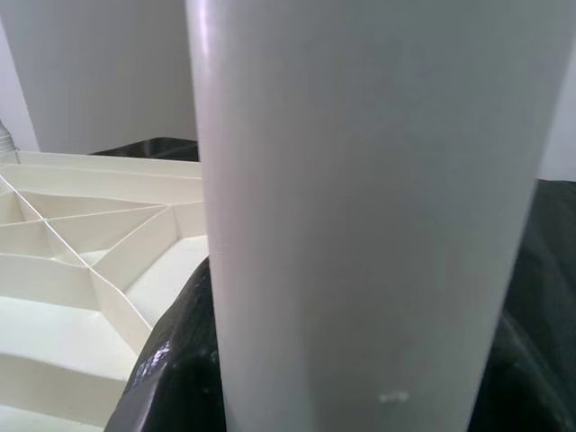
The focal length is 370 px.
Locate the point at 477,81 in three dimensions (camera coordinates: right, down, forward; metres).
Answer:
(0.022, -0.016, 0.042)

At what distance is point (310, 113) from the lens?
4.3 centimetres

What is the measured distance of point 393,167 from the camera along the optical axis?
44 millimetres

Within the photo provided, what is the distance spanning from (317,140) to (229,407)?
0.045 m

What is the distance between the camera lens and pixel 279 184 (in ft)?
0.154

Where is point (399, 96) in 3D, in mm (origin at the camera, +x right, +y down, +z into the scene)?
(13, -13, 41)

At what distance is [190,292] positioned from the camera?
0.068 m

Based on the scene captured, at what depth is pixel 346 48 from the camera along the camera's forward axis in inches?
1.56

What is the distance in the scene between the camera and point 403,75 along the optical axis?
0.133 feet

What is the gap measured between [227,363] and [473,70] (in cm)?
5.3

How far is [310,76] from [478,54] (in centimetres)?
1.9

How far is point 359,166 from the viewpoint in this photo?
0.145 feet

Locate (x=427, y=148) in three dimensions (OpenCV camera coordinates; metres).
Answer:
(0.017, -0.008, 0.044)

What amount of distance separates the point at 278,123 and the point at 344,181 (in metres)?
0.011

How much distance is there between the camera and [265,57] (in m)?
0.042

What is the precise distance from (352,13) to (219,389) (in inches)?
2.27

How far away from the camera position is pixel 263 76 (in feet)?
0.142
